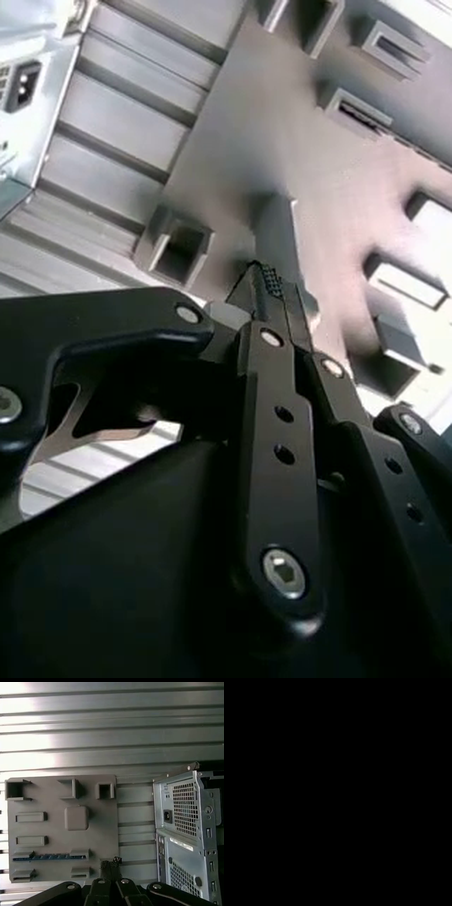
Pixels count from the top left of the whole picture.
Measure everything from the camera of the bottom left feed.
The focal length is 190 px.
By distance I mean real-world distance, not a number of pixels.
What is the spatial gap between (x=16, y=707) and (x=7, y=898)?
391 millimetres

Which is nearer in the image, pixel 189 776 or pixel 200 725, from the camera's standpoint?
pixel 189 776

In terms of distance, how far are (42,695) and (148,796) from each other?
304mm

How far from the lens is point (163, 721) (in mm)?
397

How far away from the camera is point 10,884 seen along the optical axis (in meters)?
0.350

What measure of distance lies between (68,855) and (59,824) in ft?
0.208

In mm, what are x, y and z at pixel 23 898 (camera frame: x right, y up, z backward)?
(-177, -211, -353)

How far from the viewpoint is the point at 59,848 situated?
35.8cm

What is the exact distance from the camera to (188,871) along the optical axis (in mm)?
253

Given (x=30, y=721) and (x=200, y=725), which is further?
(x=200, y=725)

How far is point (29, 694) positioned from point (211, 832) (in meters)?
0.411

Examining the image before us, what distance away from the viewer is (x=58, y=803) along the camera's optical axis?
360 mm

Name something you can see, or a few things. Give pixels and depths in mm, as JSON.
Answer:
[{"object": "gray plate", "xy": [99, 833], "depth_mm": 367}]

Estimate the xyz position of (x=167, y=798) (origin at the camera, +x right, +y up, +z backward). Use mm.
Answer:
(102, -8, -348)

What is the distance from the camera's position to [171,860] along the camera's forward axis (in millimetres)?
307

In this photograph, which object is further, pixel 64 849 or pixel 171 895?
pixel 64 849

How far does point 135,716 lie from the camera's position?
0.392m

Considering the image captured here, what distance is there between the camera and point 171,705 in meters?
0.400
